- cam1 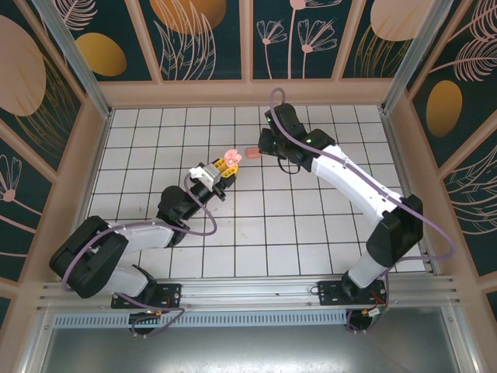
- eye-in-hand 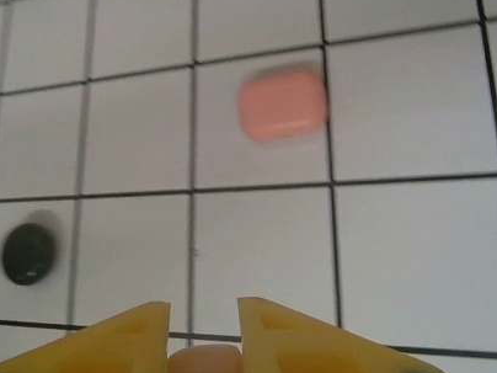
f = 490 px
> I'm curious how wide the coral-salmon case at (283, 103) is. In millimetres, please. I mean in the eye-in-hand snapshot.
roughly 59 mm
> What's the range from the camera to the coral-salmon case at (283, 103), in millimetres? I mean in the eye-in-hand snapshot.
roughly 326 mm
